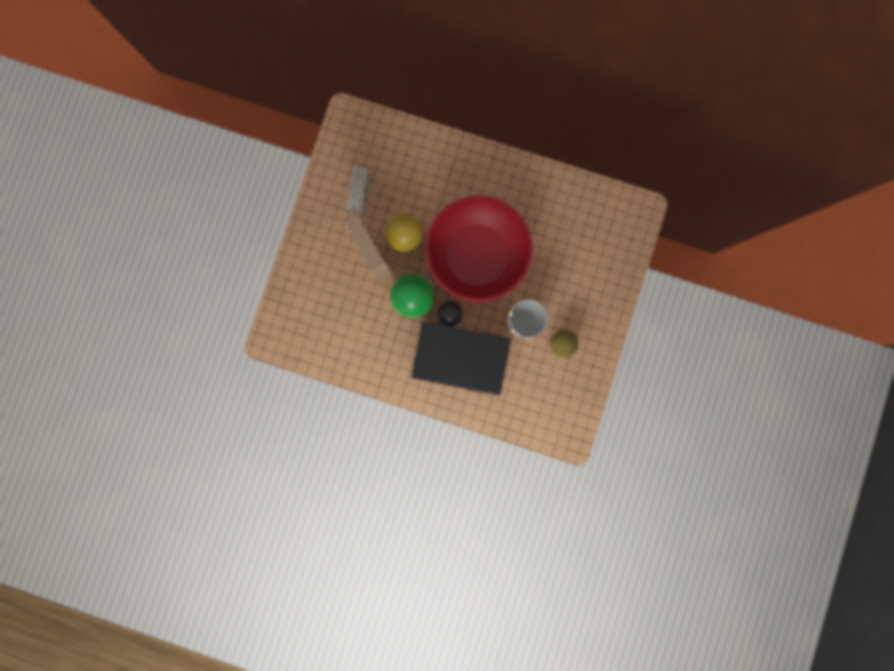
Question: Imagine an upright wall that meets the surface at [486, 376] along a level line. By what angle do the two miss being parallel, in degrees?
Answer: 90°

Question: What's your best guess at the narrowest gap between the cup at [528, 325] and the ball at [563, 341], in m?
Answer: 0.023 m

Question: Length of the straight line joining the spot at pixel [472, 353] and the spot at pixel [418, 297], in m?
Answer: 0.114 m

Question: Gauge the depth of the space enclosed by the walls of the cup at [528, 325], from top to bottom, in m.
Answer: 0.055 m

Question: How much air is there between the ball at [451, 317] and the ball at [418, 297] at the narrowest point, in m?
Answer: 0.012 m

